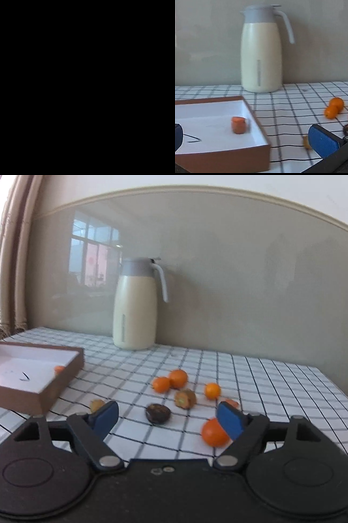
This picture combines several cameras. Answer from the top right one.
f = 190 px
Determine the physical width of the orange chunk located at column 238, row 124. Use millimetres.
About 32 millimetres, judging by the image.
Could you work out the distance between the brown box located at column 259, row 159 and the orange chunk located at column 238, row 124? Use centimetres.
roughly 12.0 centimetres
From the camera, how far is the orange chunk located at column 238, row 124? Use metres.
0.361 metres.
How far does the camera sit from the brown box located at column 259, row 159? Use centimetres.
24.8 centimetres.
